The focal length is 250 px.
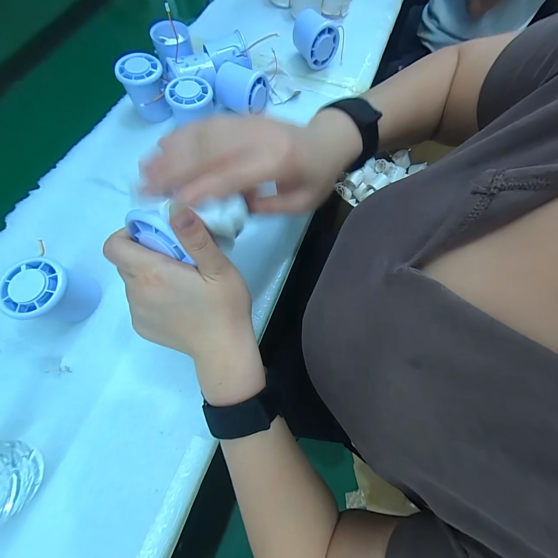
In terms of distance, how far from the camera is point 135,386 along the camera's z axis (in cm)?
24.6

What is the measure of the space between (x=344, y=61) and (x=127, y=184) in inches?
15.91

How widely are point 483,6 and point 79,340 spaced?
1024 mm

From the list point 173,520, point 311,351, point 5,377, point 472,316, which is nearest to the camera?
point 472,316

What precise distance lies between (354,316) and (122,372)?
0.24 metres

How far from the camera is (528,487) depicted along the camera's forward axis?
0.08 m

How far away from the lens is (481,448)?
9.5cm

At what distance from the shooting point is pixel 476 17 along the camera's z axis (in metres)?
0.60

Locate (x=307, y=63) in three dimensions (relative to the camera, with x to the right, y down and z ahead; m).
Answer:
(0.046, -0.353, 0.404)

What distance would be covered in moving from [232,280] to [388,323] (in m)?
0.10

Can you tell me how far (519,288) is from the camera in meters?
0.11

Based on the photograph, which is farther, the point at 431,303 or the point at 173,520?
the point at 173,520

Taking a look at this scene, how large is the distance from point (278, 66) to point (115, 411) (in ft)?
1.65

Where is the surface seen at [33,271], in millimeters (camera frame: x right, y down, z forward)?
(-218, -7, 219)

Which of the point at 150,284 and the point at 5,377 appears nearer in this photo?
the point at 150,284

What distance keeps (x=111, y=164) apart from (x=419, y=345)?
1.337 ft

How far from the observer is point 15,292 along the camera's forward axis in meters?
0.21

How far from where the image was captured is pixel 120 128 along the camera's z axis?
34.7 cm

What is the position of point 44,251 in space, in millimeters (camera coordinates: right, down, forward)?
(-253, -30, 266)

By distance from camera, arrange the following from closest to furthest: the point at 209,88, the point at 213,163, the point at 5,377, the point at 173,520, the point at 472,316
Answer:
the point at 472,316, the point at 213,163, the point at 173,520, the point at 5,377, the point at 209,88

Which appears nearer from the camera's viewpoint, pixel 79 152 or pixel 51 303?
pixel 51 303

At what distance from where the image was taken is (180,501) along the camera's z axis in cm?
21.9

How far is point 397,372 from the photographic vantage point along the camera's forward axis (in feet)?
0.43
